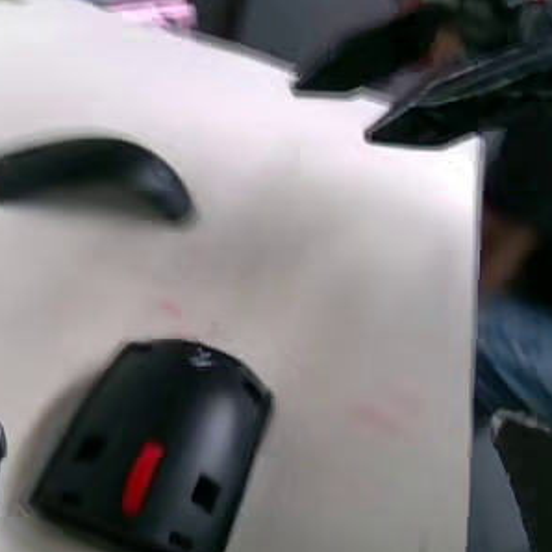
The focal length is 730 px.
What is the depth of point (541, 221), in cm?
89.3
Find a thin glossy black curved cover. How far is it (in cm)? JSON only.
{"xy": [147, 471], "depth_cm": 19.8}
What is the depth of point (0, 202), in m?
0.348
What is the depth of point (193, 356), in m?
0.239
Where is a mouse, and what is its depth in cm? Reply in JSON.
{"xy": [56, 165], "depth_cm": 35.3}
